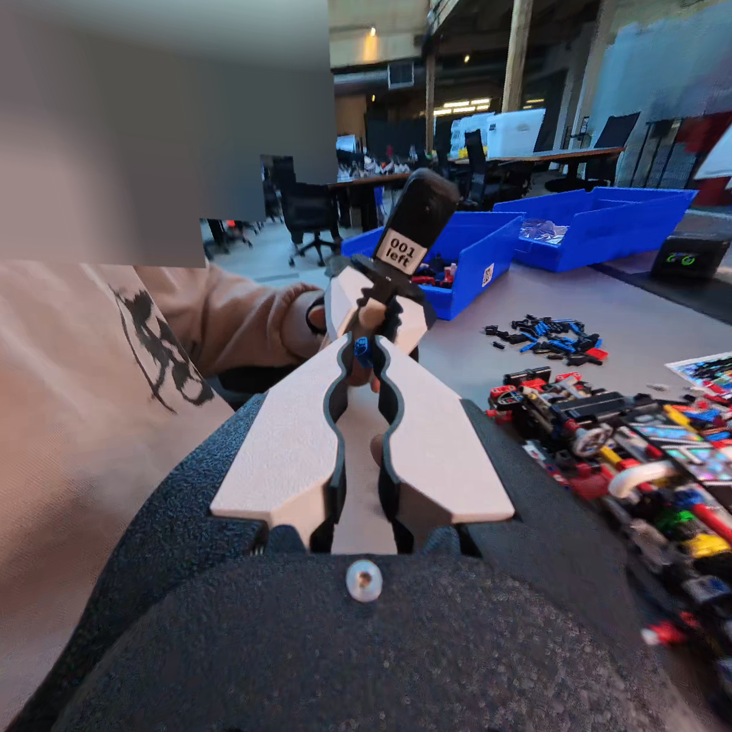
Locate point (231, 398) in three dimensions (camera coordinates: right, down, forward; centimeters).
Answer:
(-15.6, 3.8, 35.7)

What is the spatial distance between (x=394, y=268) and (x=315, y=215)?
10.558 feet

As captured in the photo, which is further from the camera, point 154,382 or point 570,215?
point 570,215

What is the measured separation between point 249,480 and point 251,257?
13.725ft

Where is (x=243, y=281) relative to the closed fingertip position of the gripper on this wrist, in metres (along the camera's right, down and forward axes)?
(-0.154, -0.092, 0.234)

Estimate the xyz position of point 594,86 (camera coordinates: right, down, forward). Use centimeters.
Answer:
(340.6, -417.4, 458.4)

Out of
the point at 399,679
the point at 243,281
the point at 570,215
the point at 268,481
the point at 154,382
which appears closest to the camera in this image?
the point at 399,679

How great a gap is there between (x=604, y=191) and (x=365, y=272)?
31.14 inches

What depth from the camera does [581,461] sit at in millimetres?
212

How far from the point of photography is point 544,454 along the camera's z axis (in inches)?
9.16

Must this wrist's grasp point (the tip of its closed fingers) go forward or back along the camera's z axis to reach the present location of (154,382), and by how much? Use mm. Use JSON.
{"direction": "forward", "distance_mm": 85}

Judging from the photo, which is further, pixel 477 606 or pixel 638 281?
pixel 638 281

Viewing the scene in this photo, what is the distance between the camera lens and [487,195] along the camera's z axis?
312.5cm

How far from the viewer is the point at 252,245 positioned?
4.26 m

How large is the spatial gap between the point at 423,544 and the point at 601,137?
4.55 metres

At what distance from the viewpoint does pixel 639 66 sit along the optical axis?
3.88 m

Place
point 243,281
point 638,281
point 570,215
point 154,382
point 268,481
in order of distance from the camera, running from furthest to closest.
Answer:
point 570,215 → point 638,281 → point 243,281 → point 154,382 → point 268,481

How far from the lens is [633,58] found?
154.48 inches

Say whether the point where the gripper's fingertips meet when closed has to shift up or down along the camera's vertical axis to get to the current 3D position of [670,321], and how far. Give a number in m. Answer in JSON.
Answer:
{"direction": "up", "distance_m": 0.042}

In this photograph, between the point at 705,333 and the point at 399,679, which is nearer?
the point at 399,679

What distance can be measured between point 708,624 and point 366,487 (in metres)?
0.18

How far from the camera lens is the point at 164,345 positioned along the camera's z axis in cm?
27.4

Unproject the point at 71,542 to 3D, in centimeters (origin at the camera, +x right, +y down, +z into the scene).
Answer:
(-13.7, 8.2, 14.3)

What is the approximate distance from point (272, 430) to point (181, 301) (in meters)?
0.33

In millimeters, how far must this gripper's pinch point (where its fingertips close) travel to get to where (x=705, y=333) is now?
453

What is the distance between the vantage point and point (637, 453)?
0.23 metres

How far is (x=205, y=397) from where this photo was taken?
0.29 m
